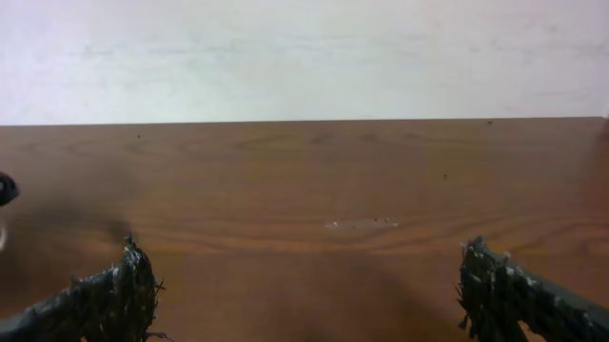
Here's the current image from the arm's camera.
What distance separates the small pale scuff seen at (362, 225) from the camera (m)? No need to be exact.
0.35 m
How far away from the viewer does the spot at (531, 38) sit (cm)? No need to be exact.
53 cm
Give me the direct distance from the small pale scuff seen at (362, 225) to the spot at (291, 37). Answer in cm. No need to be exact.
35 cm
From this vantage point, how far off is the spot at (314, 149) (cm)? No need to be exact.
51 cm
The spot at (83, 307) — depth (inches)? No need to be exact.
3 in
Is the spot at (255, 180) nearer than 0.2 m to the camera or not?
no
